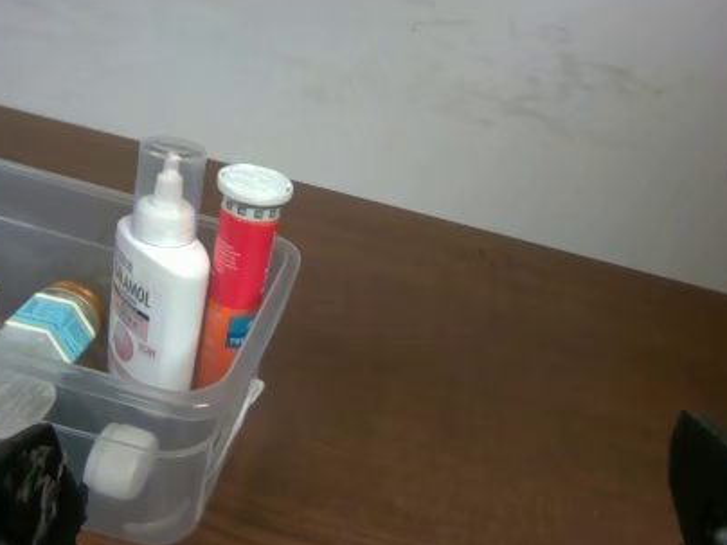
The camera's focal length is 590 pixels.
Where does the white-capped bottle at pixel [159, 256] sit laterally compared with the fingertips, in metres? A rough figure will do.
Estimate: 0.09 m left.
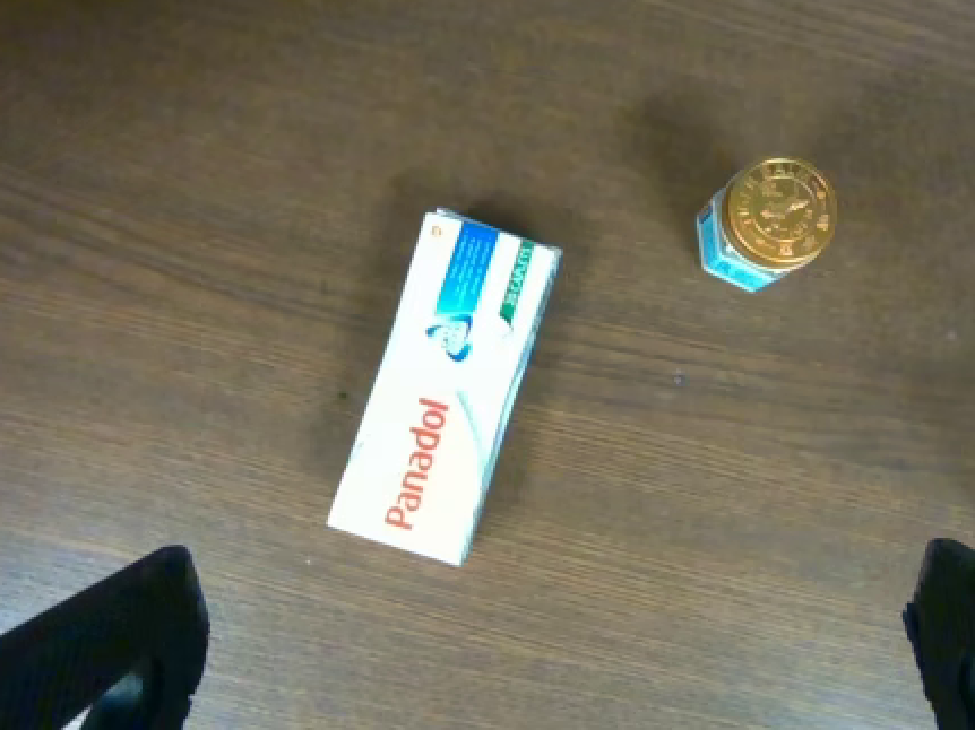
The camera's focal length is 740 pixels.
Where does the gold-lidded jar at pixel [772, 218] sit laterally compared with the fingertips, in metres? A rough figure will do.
Estimate: 0.07 m right.
